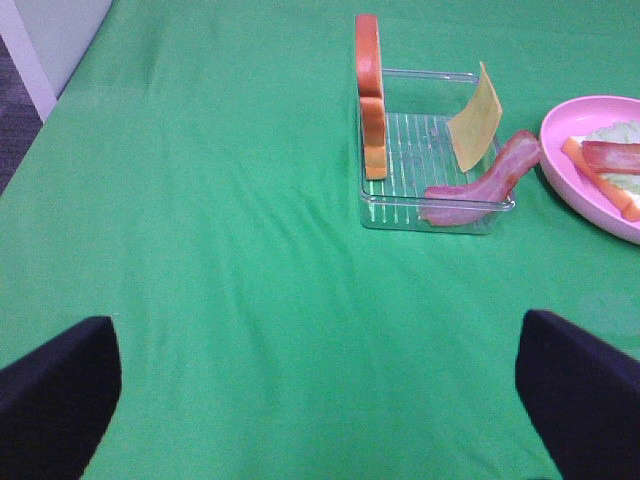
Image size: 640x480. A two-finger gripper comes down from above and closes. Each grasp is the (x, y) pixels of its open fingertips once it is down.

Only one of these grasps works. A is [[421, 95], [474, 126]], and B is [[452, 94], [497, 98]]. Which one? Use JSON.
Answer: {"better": "B", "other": "finger_hits_object"}

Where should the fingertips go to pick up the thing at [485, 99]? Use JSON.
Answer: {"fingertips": [[458, 102], [516, 133]]}

